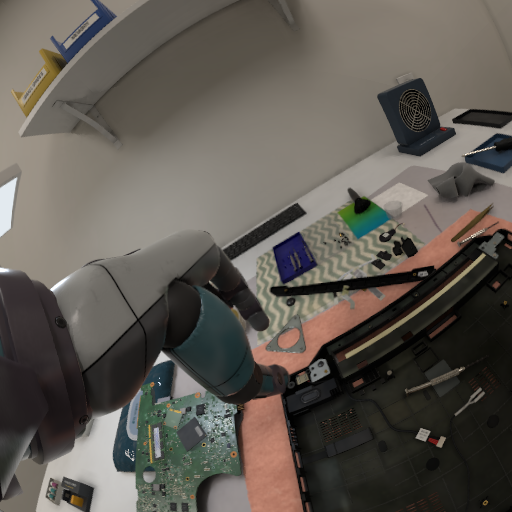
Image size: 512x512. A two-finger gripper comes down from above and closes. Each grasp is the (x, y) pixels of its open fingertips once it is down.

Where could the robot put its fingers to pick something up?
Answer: [[274, 268], [312, 245]]

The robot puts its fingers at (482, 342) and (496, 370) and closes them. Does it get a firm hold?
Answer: No

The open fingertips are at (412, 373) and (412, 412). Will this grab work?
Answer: Yes

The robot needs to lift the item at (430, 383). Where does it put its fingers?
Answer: [[419, 370], [429, 403]]

